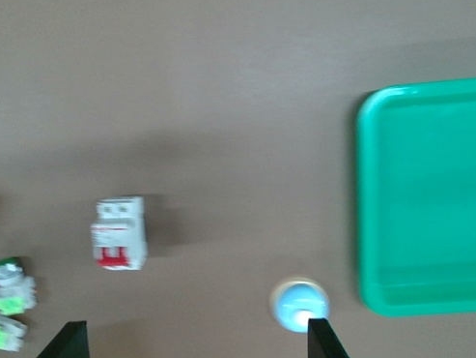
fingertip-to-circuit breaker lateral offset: Left 0.094 m
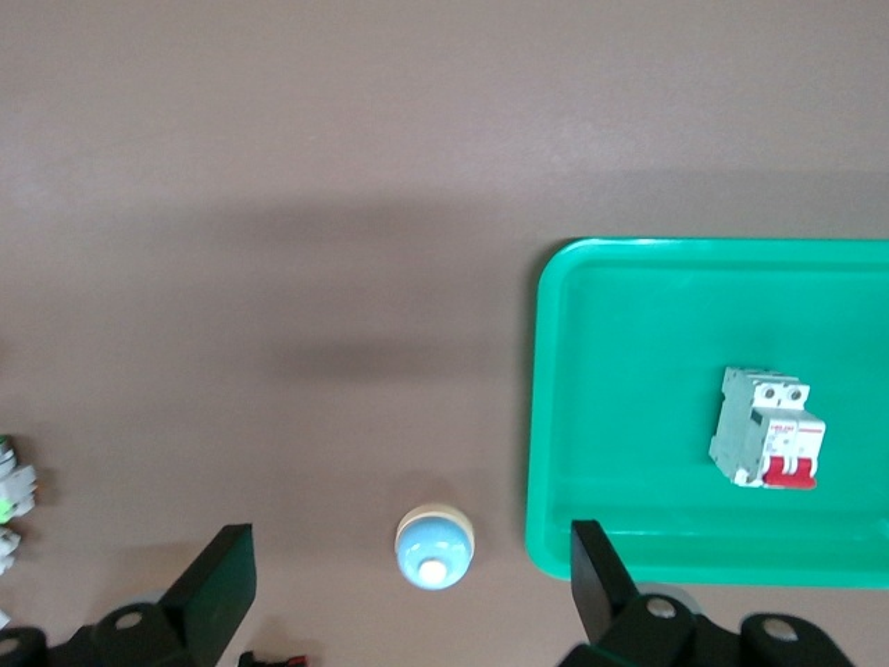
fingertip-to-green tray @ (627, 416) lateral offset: Right 0.150 m
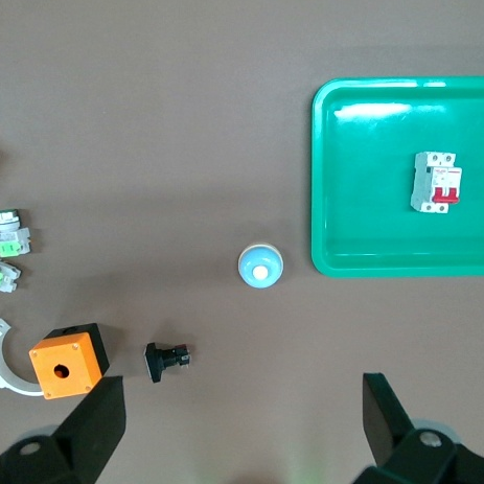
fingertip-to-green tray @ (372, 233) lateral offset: Right 0.161 m
